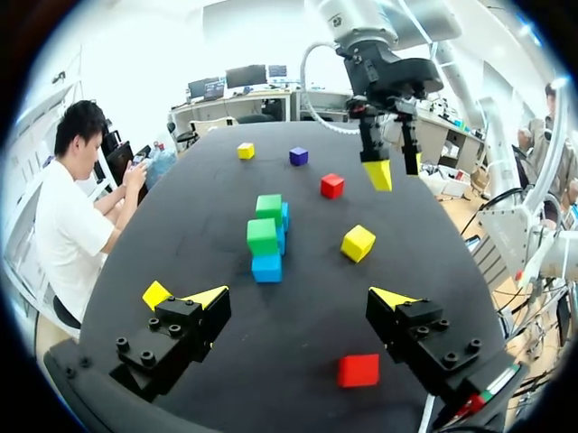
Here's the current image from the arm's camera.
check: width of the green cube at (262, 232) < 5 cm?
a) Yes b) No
a) Yes

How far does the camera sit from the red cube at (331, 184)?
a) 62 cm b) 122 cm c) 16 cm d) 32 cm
d) 32 cm

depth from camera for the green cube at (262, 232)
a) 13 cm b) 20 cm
b) 20 cm

